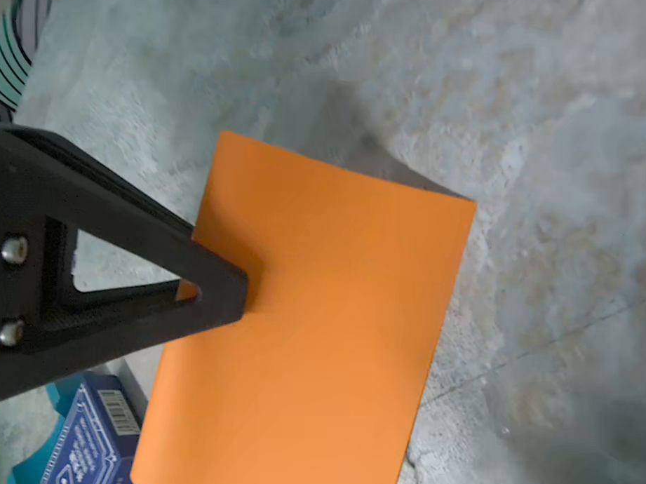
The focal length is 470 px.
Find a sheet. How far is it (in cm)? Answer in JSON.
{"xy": [308, 359], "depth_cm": 15.5}
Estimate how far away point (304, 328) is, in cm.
15.6
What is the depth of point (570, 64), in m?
0.123
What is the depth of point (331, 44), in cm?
17.8
